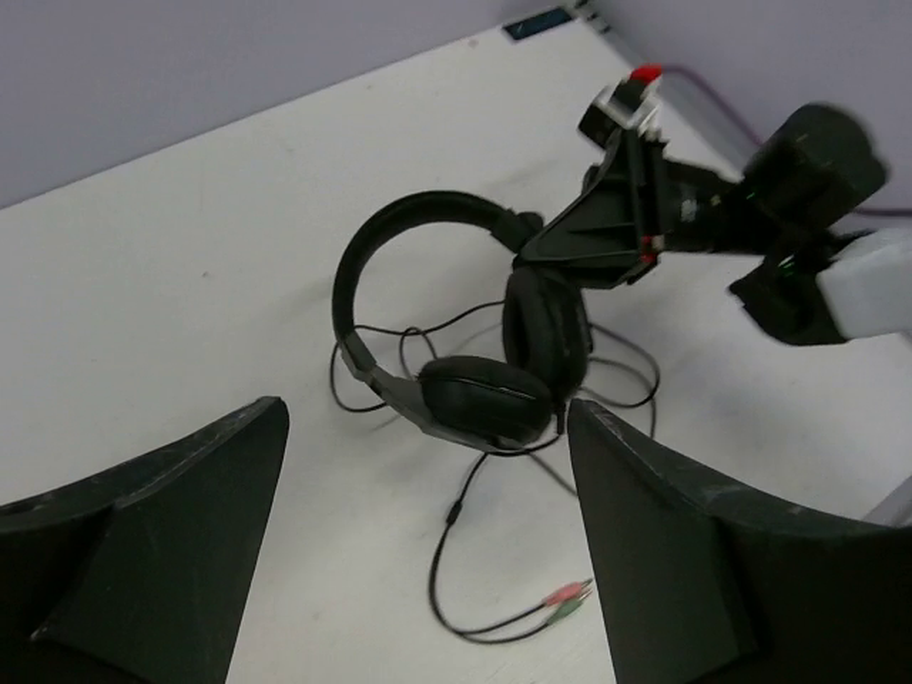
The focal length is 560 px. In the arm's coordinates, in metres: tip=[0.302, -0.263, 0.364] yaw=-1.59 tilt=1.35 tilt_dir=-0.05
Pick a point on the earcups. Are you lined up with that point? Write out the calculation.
Earcups: at (485, 396)
Spot straight below the gripper: (391, 553)
Gap right in the image ≈ 0.046 m
Gap up in the image ≈ 0.068 m
Image right, in the arm's axes = (cos(yaw), sin(yaw)) = (cos(-1.59), sin(-1.59)) = (-0.019, -1.000)
Image up, in the arm's axes = (-sin(yaw), cos(yaw)) = (1.000, -0.019)
Move = gap right × image right + gap up × image up = 0.046 × (-0.019, -1.000) + 0.068 × (1.000, -0.019) = (0.067, -0.047) m
Goal = tip + move = (0.302, -0.263) + (0.067, -0.047) = (0.369, -0.310) m
Length of the move = √(0.067² + (-0.047)²) = 0.082 m
Lined up (within 0.02 m)? 0.082 ≥ 0.02, so no
